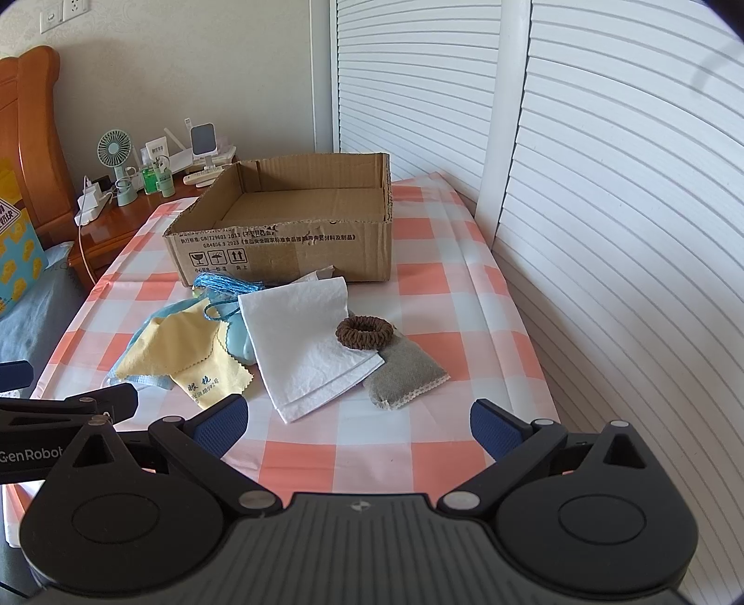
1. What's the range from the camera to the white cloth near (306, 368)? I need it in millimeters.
It's roughly 283mm from the lens.
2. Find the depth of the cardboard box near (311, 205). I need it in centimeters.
Somewhere near 49.6cm.
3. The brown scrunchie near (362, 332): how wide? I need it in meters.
About 0.048m.
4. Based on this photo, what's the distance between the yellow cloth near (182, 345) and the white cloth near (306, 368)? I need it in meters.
Roughly 0.119m.
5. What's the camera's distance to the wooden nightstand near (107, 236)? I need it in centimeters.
Close to 61.8cm.
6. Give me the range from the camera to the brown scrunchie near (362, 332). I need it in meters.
Close to 0.287m.
